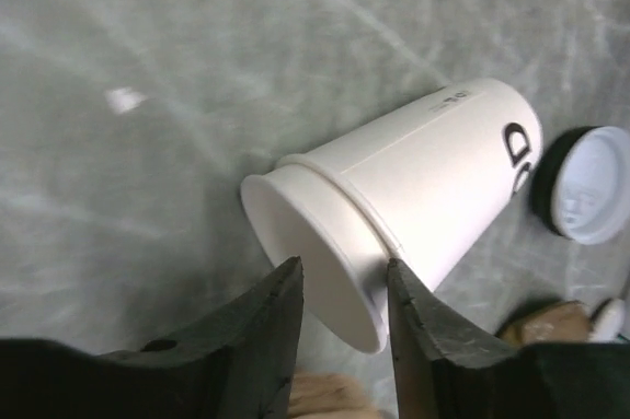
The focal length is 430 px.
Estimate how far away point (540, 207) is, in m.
0.335
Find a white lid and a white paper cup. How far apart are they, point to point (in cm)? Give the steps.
White lid: pixel (599, 176), depth ≈ 34.7 cm
White paper cup: pixel (422, 176), depth ≈ 16.2 cm
Gap across the image ≈ 17.2 cm
Depth gap = 34.7 − 16.2 = 18.5 cm
Distance = √(gap across the image² + depth gap²) = √(17.2² + 18.5²) = 25.3 cm
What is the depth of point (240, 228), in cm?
20.4
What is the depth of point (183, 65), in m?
0.162
